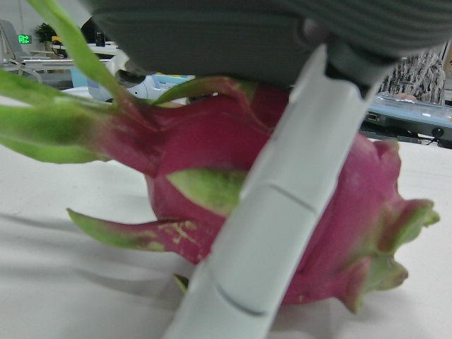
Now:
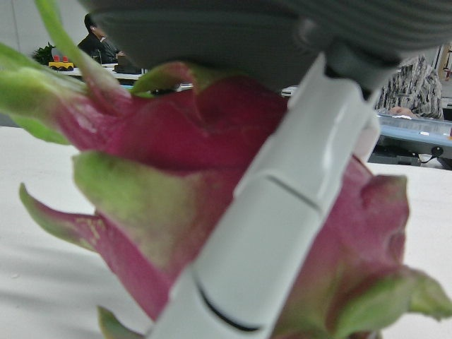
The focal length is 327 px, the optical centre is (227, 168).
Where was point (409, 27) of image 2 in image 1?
on the gripper
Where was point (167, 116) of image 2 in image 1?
moved
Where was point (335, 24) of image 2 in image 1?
on the gripper
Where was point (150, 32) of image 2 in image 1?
on the gripper
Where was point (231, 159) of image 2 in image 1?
out of view
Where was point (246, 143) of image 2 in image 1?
out of view
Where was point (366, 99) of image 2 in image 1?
on the gripper
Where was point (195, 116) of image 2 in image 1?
moved
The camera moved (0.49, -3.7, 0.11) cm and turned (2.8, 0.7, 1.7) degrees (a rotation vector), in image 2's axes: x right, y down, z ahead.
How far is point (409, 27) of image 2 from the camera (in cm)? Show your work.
Match in image 1: it moves with the camera, so can't triangulate
Estimated depth ≈ 5.9 cm
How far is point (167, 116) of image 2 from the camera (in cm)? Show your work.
Match in image 1: it moved, so can't triangulate
Estimated depth ≈ 8.9 cm
